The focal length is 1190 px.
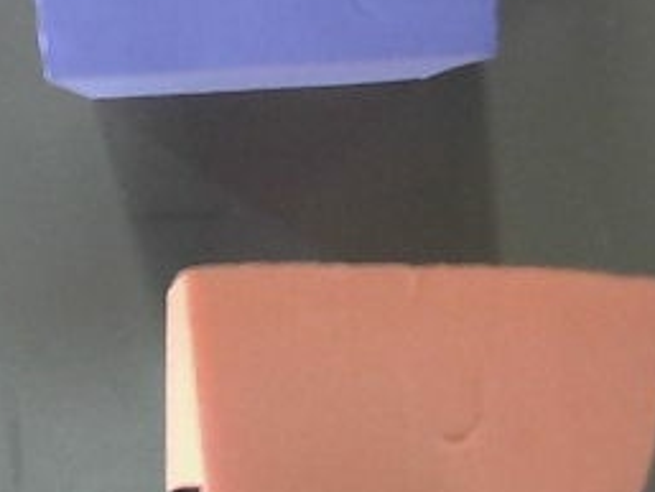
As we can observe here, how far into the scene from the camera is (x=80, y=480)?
224 millimetres

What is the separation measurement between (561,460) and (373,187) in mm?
91

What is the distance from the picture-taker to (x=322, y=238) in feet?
0.74

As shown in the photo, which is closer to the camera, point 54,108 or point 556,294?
point 556,294

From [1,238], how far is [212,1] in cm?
8.2

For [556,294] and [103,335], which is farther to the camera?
[103,335]

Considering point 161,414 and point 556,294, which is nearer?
point 556,294

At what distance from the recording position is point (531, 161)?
0.23 m

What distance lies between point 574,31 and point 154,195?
0.09 m

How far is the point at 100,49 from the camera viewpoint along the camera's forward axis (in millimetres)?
159

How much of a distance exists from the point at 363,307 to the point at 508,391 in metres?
0.02

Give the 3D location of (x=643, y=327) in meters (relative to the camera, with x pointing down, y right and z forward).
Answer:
(0.010, 0.038, 0.144)

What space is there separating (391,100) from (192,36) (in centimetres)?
7.1

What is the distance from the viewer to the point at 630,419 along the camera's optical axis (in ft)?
0.47

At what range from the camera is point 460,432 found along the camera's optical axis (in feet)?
0.47

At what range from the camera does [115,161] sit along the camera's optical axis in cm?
22.1

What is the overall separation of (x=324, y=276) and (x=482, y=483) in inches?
1.23

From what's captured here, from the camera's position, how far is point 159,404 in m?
0.22

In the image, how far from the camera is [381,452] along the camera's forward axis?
0.14 meters

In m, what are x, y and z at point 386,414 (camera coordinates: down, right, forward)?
(0.020, 0.007, 0.142)

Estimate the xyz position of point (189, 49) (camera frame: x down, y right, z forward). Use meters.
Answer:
(-0.026, -0.018, 0.159)
